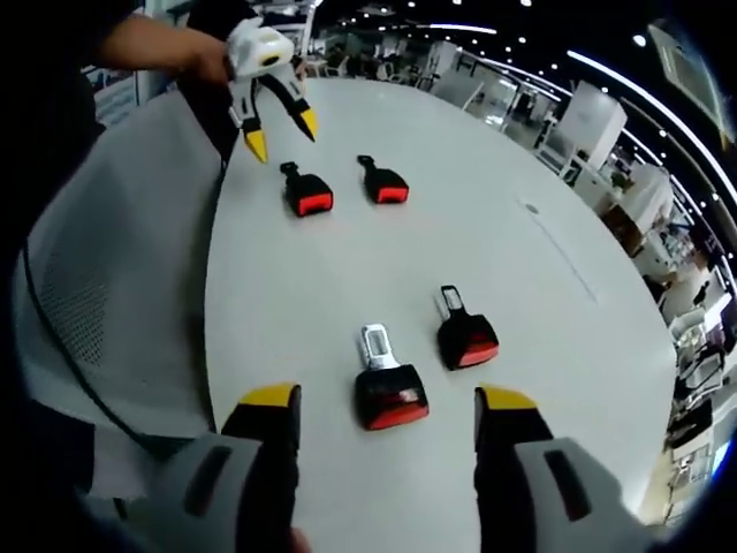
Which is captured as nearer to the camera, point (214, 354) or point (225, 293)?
point (214, 354)

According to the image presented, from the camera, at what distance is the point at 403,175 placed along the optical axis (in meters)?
0.393

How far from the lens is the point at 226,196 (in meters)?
0.287

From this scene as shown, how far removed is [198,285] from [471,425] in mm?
305

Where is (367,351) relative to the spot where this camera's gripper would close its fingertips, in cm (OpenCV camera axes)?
(-1.1, -0.3, 7.3)

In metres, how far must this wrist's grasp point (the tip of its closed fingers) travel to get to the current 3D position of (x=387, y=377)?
0.042

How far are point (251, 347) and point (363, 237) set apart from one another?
17.2 cm

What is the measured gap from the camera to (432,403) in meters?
0.183

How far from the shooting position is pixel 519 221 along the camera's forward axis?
1.294 ft

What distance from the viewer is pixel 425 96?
115.4 centimetres

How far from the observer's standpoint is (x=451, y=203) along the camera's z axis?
14.56 inches

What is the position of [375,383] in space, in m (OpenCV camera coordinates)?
(0.000, 0.072, 0.163)

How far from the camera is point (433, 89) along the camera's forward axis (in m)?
1.399

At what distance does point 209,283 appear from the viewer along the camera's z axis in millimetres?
205

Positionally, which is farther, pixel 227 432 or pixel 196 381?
pixel 196 381

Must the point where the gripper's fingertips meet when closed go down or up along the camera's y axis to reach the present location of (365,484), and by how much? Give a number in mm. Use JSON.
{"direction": "down", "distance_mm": 88}

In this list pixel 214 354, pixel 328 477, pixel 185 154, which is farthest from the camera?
pixel 185 154

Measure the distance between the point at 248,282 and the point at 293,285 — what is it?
0.154 feet

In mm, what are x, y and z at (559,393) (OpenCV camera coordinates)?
(212, 129, 202)

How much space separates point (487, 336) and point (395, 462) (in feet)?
0.429

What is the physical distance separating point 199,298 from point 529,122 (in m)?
6.437

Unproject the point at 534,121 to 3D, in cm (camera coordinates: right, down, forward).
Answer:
(363.5, -369.2, 378.3)

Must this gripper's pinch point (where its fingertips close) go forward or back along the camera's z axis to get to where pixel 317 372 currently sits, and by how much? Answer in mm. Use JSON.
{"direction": "forward", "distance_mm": 57}

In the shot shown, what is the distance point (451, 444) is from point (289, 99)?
41.4 cm

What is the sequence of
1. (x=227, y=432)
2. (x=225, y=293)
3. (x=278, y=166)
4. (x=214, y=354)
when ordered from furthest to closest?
1. (x=278, y=166)
2. (x=225, y=293)
3. (x=214, y=354)
4. (x=227, y=432)

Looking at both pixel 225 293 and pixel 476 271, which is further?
pixel 476 271

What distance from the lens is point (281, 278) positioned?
22.8cm
